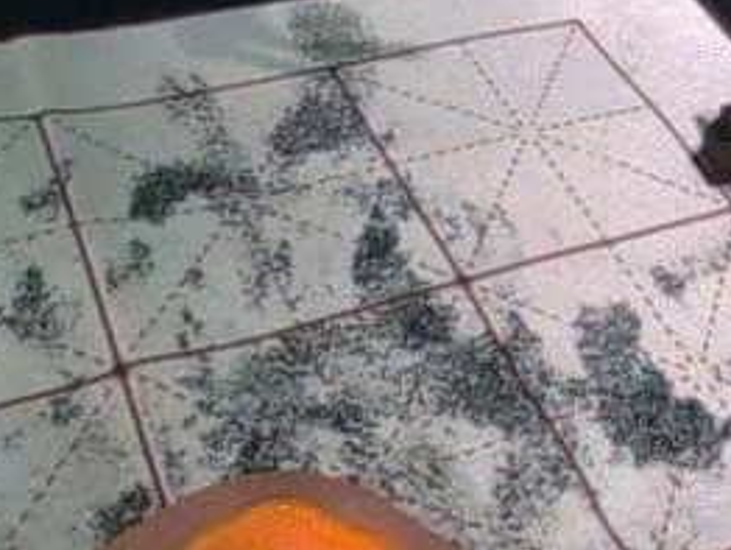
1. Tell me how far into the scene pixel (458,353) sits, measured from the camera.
297 mm
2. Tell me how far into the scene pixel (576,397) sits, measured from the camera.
291 mm
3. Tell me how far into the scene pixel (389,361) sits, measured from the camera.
293 mm
